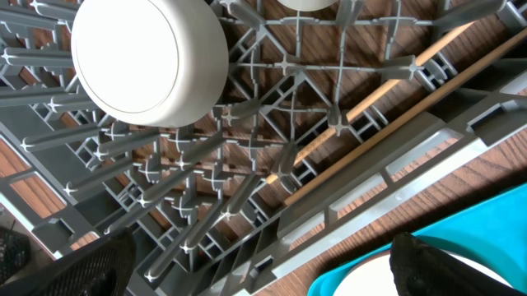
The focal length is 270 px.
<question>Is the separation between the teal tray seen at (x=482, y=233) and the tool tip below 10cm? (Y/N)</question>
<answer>N.</answer>
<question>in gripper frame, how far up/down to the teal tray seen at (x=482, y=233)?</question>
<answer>Down by 11.7cm.</answer>
